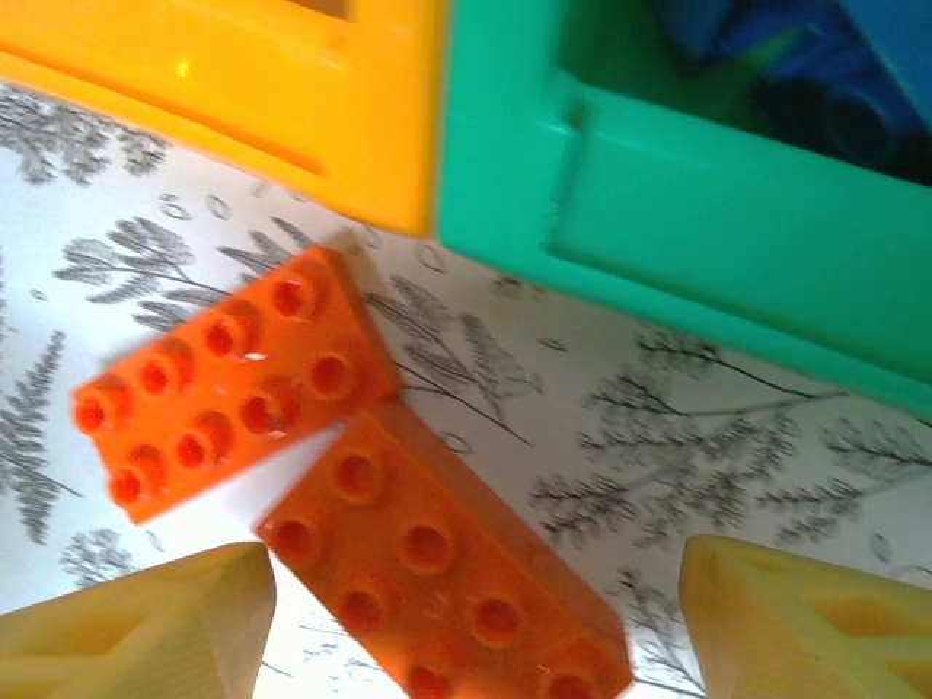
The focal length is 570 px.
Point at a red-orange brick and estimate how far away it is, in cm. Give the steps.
Position in the image: (219, 395)
Opposite edges: (195, 316), (266, 457)
Size in the image = √((266 − 195)² + (457 − 316)²) = 158 px
Real size ≈ 3.1 cm
Depth = focal length × real size ÷ size in the image = 570 × 3.1 ÷ 158 = 11.2 cm
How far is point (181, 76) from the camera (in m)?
0.079
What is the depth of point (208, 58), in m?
0.075
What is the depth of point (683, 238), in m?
0.066
